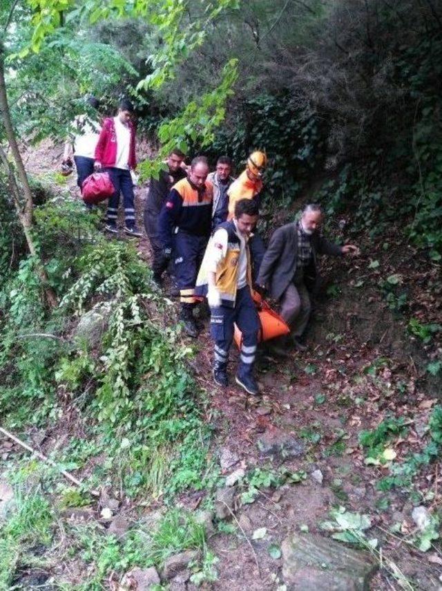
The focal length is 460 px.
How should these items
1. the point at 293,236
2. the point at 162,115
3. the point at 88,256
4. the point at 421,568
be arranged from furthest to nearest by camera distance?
the point at 162,115 > the point at 88,256 > the point at 293,236 > the point at 421,568

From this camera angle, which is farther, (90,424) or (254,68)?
(254,68)

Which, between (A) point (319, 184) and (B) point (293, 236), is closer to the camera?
(B) point (293, 236)

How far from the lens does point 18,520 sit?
14.4 feet

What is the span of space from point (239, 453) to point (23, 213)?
14.5 ft

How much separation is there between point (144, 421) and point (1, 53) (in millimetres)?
4507

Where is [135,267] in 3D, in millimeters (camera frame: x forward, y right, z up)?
(6523, -1214, 400)

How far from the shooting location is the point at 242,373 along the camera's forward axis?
16.6 ft

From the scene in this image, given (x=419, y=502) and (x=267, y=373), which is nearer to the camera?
(x=419, y=502)

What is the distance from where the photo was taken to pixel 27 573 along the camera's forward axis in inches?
157

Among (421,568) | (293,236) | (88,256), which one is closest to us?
(421,568)

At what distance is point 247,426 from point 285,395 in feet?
2.25

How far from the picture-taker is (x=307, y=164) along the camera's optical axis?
7.21 m

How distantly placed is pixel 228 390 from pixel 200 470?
38.0 inches

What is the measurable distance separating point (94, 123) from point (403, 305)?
5.36m

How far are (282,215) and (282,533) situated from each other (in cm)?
500

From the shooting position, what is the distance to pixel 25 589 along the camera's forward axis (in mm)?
3830

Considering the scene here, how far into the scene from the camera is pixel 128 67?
532 cm

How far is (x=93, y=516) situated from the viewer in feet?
14.3

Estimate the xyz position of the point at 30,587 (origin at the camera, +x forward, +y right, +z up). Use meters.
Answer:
(3.84, -1.59, -2.43)

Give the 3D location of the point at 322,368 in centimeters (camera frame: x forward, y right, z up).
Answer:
(546, 120, -86)

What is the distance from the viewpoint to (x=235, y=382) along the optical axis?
519cm

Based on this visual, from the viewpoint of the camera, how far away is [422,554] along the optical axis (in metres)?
3.49
